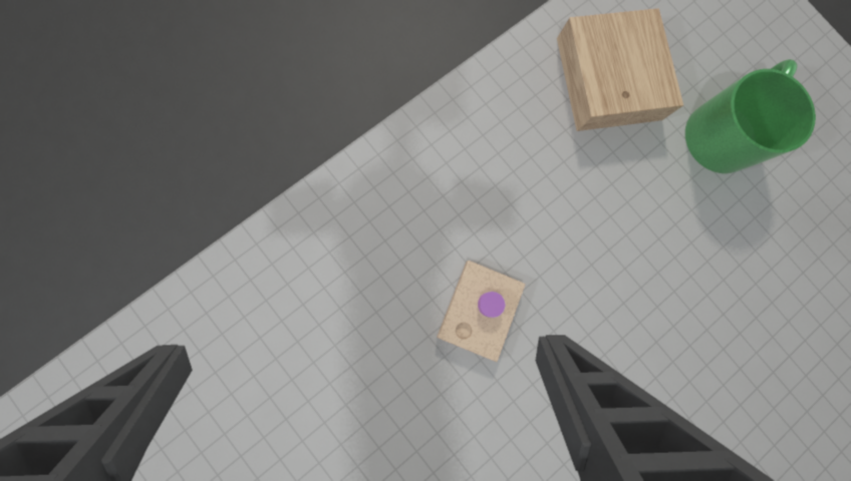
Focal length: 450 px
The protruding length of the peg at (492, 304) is 1.1 cm.
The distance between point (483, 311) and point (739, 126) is 25.1 cm.
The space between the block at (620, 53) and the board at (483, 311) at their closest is 15.1 cm.
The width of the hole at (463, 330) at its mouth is 1.4 cm.
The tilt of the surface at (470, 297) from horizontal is 0 deg.
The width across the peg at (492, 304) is 2.0 cm.
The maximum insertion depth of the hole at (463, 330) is 0.4 cm.
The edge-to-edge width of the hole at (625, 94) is 0.7 cm.
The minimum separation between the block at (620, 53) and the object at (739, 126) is 2.2 cm.
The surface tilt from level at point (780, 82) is 90 deg.
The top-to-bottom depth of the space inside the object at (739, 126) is 5.7 cm.
